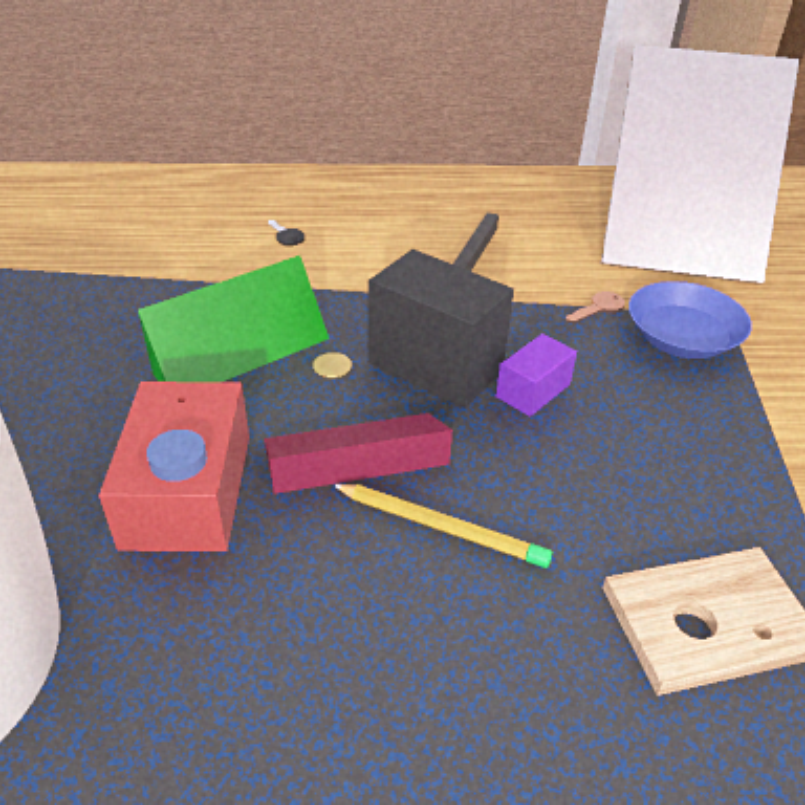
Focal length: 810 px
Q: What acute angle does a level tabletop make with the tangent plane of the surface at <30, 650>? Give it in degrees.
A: Approximately 84 deg
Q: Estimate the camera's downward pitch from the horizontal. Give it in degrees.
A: Approximately 41 deg
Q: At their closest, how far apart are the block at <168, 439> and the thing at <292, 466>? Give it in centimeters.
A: Approximately 0.9cm
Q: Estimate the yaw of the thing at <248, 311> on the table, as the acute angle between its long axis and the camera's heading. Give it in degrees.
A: Approximately 52 deg
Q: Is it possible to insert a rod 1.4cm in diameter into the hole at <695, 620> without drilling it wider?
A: Yes
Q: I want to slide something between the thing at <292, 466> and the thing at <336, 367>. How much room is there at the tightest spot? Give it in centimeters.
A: Approximately 4.5cm
